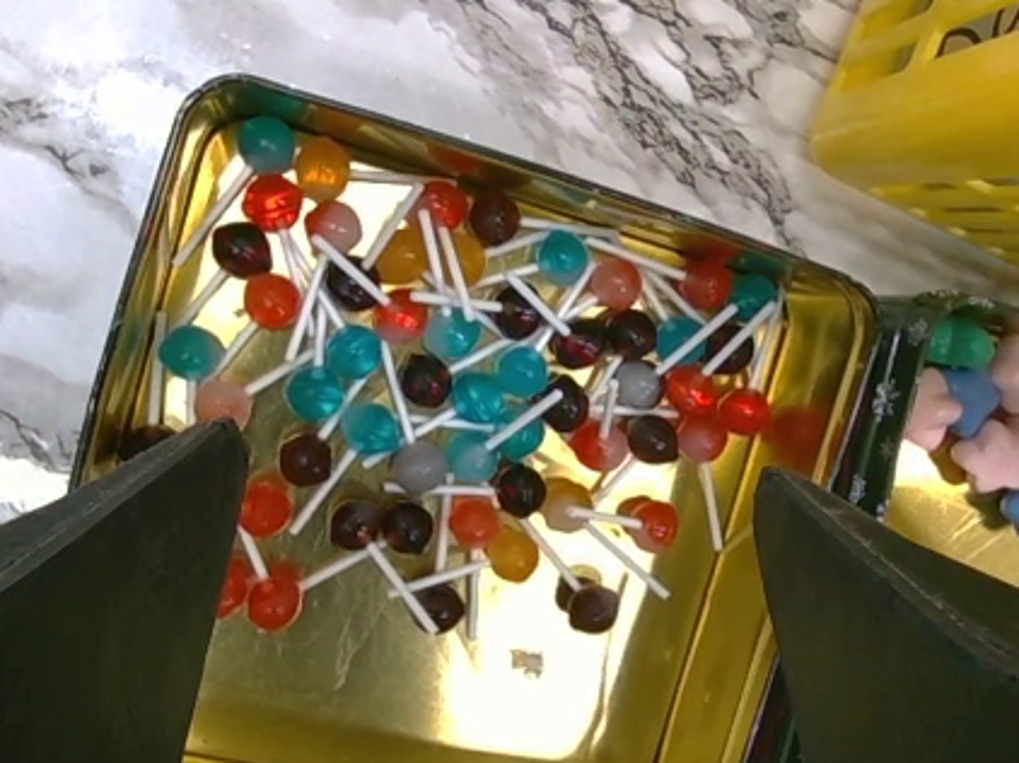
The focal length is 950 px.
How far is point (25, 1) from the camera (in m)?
0.23
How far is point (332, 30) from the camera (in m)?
0.25
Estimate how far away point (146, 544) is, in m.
0.12
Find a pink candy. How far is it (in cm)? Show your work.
Position in the image: (938, 406)
Edge pixels: (923, 447), (946, 379)
Span in the image = √((946 - 923)² + (447 - 379)²) = 72 px
Physical span ≈ 2.1 cm
Depth = focal length · physical span / span in the image = 950 · 2.1 / 72 = 27.7 cm
